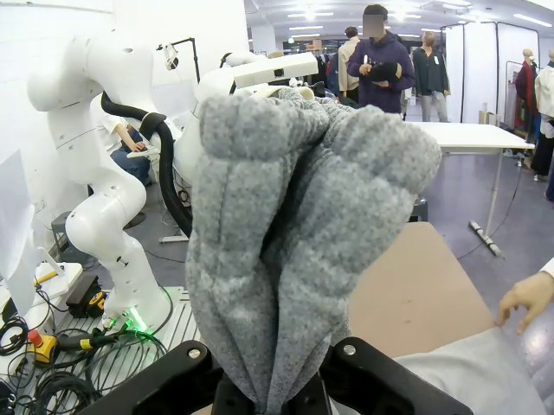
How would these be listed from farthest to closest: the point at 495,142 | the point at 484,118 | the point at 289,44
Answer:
1. the point at 289,44
2. the point at 484,118
3. the point at 495,142

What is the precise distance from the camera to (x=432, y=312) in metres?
0.555

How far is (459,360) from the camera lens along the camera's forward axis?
0.443m

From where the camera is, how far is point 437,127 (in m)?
1.917

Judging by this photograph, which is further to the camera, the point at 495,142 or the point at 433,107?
the point at 433,107

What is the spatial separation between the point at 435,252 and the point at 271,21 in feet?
16.058

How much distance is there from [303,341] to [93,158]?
0.724m

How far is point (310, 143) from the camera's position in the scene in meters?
0.064

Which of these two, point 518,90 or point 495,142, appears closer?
point 495,142

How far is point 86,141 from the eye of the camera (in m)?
0.606

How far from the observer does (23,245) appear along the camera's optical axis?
705 millimetres

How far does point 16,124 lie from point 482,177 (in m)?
4.965

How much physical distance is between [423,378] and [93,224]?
69.6 cm

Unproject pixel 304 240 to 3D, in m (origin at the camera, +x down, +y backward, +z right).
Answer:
(0.005, -0.065, 0.006)

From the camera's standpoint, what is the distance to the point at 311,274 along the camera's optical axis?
0.064 m

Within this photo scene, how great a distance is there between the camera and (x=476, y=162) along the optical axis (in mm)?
3536

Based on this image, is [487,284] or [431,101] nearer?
[487,284]

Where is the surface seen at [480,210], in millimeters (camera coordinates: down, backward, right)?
(-48, -2490, 1890)

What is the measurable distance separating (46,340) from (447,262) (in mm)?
1096

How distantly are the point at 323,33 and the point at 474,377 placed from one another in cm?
520.9

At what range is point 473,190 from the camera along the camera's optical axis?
9.361 ft

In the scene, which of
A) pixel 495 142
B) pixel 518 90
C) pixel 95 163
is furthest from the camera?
pixel 518 90

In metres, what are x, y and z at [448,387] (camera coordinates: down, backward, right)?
(0.280, -0.402, 0.279)
